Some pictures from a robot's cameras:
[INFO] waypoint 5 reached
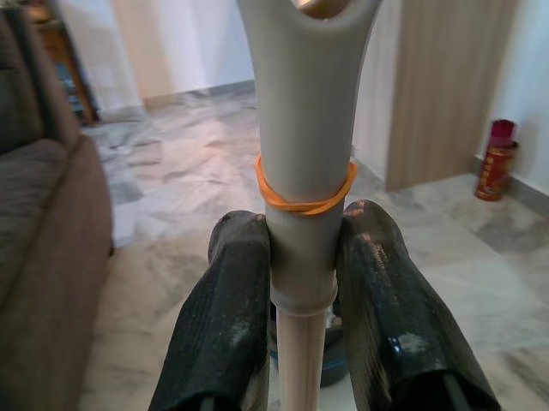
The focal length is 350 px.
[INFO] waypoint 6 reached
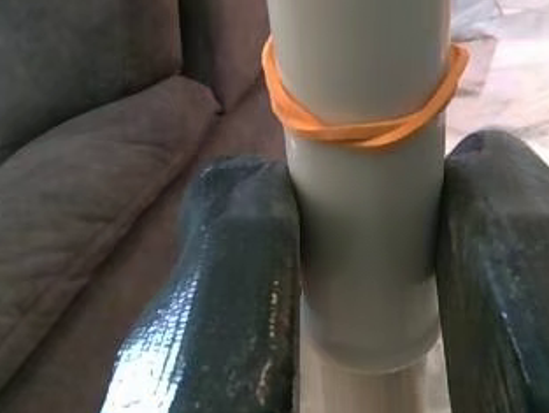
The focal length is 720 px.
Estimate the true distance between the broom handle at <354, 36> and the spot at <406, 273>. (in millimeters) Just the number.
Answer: 36
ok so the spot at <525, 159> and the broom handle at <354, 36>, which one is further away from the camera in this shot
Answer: spot at <525, 159>
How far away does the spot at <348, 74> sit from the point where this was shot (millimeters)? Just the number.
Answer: 75
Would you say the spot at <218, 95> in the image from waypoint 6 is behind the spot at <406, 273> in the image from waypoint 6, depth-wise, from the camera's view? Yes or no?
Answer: yes
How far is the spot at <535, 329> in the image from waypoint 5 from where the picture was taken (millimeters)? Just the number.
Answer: 902
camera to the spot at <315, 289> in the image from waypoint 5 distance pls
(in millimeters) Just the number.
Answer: 98
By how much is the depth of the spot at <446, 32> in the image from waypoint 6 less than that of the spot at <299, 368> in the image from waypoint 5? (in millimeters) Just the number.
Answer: 52
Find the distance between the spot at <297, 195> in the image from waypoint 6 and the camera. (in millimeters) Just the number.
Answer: 90
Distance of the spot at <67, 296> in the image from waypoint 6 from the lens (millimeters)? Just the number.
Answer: 628
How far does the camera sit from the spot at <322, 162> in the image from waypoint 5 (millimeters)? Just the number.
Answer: 73
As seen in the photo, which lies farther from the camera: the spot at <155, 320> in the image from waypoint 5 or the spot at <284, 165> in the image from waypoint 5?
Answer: spot at <155, 320> in the image from waypoint 5
